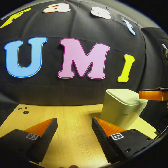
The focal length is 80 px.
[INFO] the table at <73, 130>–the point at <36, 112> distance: 35.2 centimeters
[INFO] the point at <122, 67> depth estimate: 60.8 centimeters
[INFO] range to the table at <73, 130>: 37.2 centimeters
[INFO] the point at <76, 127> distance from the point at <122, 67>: 65.6 centimeters
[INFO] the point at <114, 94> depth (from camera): 34.7 centimeters
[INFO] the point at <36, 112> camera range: 47.9 centimeters
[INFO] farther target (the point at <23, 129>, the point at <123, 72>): the point at <123, 72>
